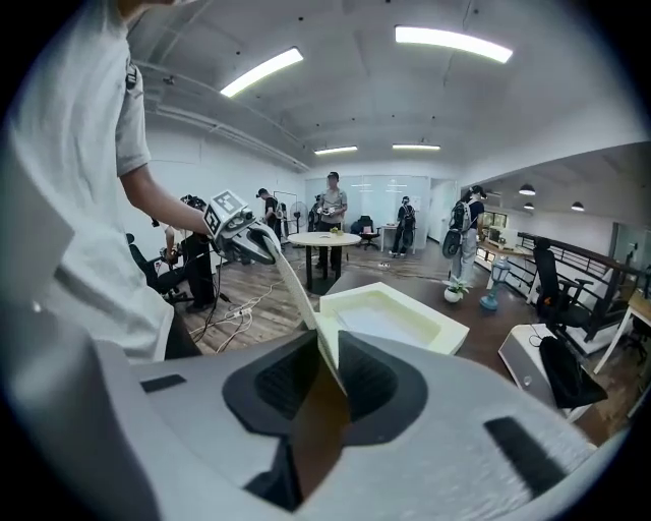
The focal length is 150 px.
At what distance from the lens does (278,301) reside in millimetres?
1881

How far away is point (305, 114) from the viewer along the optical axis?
3223 millimetres

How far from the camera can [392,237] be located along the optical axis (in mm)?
4396

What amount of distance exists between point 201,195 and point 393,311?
12.042ft

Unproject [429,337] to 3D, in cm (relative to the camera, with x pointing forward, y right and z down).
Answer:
(30.5, 24.7, 19.5)

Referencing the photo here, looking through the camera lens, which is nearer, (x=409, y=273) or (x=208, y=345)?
(x=208, y=345)

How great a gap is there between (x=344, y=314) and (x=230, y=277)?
9.362 feet

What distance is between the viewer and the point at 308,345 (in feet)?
0.298

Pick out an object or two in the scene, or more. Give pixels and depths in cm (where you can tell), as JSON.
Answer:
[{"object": "lid", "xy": [302, 298]}, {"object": "tray", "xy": [397, 316], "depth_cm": 39.2}]

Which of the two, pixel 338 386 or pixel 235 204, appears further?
pixel 235 204

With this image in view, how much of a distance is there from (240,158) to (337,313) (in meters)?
4.293

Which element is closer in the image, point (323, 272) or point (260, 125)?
point (323, 272)

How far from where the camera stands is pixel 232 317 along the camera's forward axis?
149.2 cm

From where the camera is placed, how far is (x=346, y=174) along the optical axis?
4949mm

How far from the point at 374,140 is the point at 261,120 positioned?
3419 mm

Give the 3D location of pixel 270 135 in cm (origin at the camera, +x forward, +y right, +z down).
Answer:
(332.6, -152.2, -321.5)

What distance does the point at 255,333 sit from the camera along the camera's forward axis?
131.7 cm

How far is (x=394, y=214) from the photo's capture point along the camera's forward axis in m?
4.704
